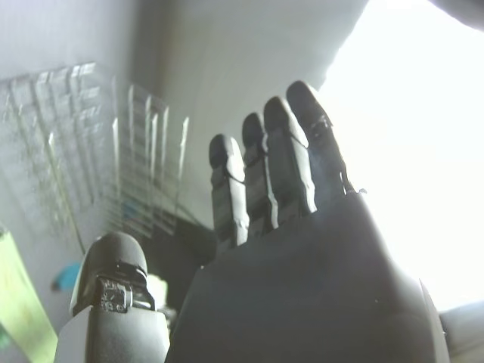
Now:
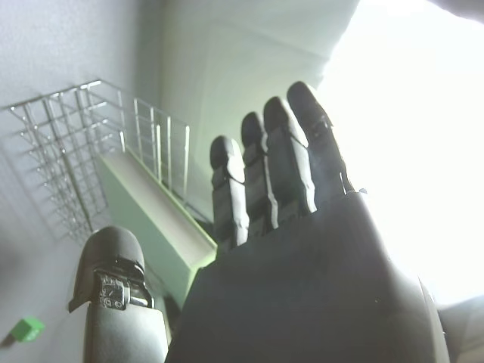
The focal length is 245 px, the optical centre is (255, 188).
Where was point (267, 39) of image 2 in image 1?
[271, 34]
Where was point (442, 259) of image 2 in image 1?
[432, 264]
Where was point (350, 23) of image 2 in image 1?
[356, 22]
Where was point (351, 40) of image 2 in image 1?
[356, 40]
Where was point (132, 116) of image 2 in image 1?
[126, 105]
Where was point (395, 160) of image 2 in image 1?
[393, 164]
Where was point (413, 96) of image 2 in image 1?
[414, 100]
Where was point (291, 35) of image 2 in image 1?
[296, 31]
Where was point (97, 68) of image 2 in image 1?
[92, 50]
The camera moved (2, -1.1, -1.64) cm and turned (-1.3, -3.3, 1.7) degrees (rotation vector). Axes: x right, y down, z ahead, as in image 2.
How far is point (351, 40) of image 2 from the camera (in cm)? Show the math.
Same point in image 1: (356, 40)
Lens distortion: small
Corrected for the turn = (356, 40) rotated by (1.3, 3.3, -1.7) degrees = (370, 25)
Shift in x = 370 - 351 = 19 px
Pixels from centre = 370 - 255 = 115 px
Depth = (focal length * move right - pixels from centre * move ahead) / shift = (245 * 2 - 115 * (-1.64)) / 19 = (490 - (-188.6)) / 19 = 678.6 / 19 = 35.7 cm
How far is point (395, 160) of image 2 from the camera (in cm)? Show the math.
Same point in image 1: (393, 164)
Lens distortion: small
Corrected for the turn = (393, 164) rotated by (1.3, 3.3, -1.7) degrees = (412, 153)
Shift in x = 412 - 395 = 17 px
Pixels from centre = 412 - 255 = 157 px
Depth = (focal length * move right - pixels from centre * move ahead) / shift = (245 * 2 - 157 * (-1.64)) / 17 = (490 - (-257.48)) / 17 = 747.48 / 17 = 44.0 cm
